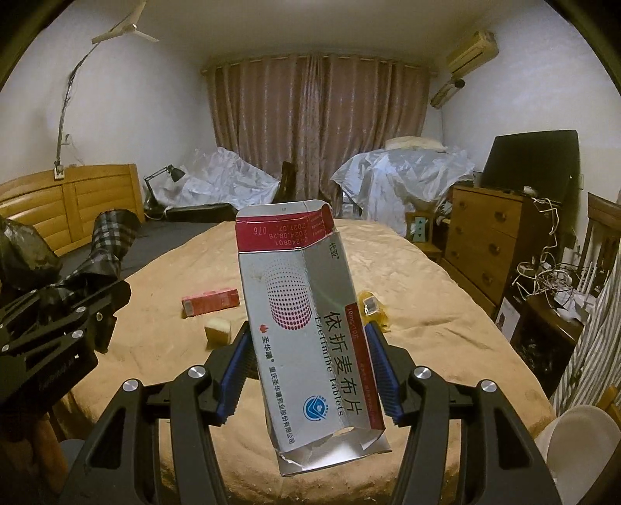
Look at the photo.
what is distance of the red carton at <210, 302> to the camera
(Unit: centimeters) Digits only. 47.6
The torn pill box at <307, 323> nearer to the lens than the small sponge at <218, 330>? yes
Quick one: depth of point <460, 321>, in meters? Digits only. 0.412
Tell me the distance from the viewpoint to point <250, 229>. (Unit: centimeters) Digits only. 10.9
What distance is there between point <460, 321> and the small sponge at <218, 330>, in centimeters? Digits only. 46.6
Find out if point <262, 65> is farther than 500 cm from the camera no
